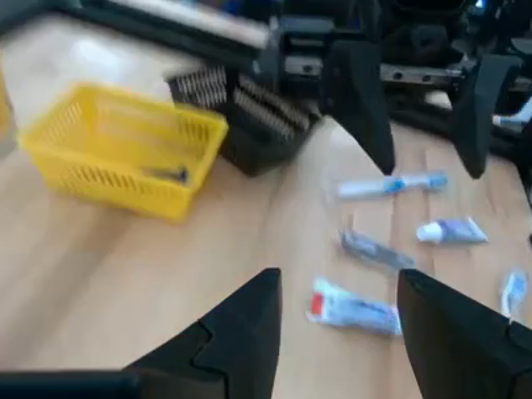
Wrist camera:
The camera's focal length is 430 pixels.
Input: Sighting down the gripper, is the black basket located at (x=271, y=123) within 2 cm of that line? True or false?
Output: false
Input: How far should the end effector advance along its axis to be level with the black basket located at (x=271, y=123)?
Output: Around 17.2 in forward.
